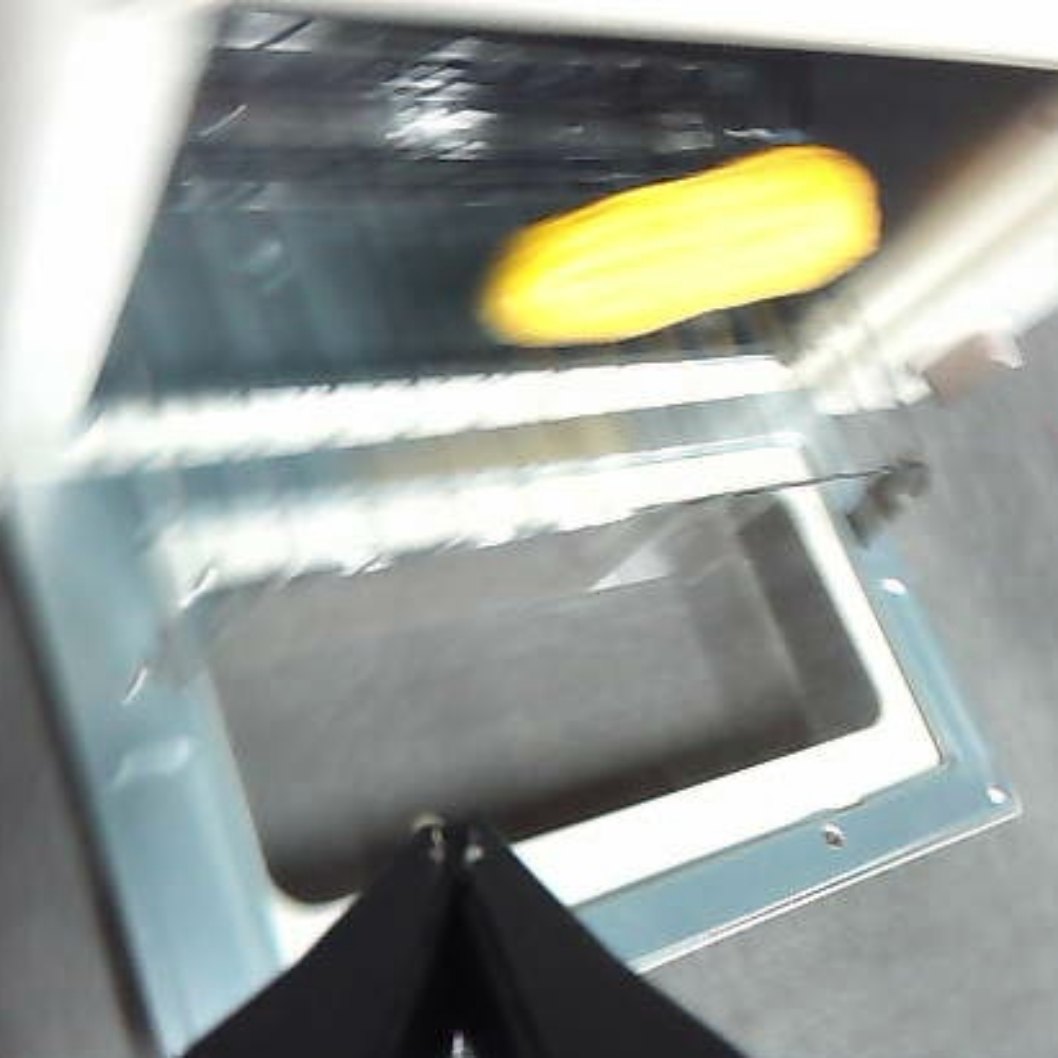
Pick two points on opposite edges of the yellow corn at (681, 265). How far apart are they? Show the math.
True span ≈ 3.4 cm
Endpoints: (658, 184), (696, 315)
Span in pixels = √((696 - 658)² + (315 - 184)²) = 136 px
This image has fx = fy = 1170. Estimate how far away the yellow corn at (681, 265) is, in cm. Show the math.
Depth = focal length × true span / span in pixels = 1170 × 3.4 / 136 = 29.2 cm
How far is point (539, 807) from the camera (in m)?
0.36
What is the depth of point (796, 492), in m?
0.45
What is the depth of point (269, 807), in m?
0.32
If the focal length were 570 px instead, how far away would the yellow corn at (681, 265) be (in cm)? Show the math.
Depth = focal length × true span / span in pixels = 570 × 3.4 / 136 = 14.2 cm
